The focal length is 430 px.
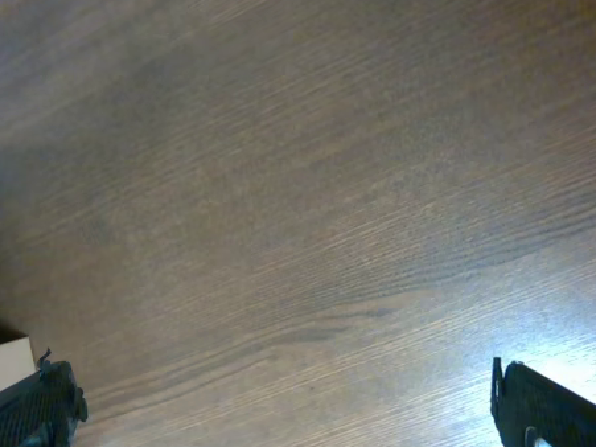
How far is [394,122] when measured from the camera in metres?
0.345

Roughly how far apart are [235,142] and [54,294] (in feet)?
0.688

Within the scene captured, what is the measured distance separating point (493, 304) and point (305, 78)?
0.764 ft

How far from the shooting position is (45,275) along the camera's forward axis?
37.5cm

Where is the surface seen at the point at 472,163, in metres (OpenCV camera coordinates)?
(0.136, -0.047, 0.336)

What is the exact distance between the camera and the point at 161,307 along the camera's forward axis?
0.361 m

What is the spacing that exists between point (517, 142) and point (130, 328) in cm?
35.0

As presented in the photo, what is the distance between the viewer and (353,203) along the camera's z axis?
34.6 cm

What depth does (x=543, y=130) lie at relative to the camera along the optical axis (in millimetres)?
331

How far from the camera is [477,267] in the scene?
33.3 cm

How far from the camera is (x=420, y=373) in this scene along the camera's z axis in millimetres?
335

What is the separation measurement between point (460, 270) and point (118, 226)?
28.6cm

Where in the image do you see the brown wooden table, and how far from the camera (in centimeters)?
(399, 189), 34.2 centimeters

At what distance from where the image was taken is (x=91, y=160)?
37.4 centimetres

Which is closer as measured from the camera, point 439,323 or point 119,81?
point 439,323

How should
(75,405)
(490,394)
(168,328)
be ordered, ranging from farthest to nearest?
(168,328)
(490,394)
(75,405)

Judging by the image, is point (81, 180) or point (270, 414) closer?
point (270, 414)

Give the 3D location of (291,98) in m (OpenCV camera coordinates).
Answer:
(-0.006, -0.103, 0.355)
